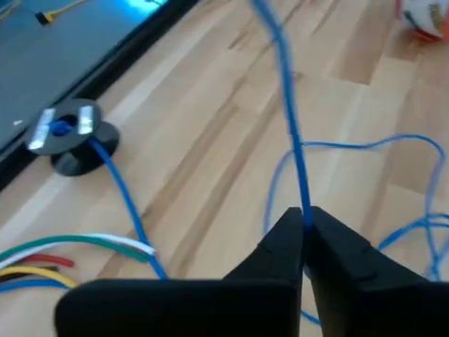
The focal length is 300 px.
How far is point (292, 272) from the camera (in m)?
0.06
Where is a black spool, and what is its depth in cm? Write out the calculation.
Position in the image: (76, 159)
Opposite edges: (45, 109), (100, 165)
Size in pixels = √((100 − 45)² + (165 − 109)²) = 78 px
Real size ≈ 7.4 cm
Distance from the camera = focal length × real size / size in pixels = 300 × 7.4 / 78 = 28.5 cm
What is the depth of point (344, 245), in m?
0.07
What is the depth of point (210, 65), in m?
0.35
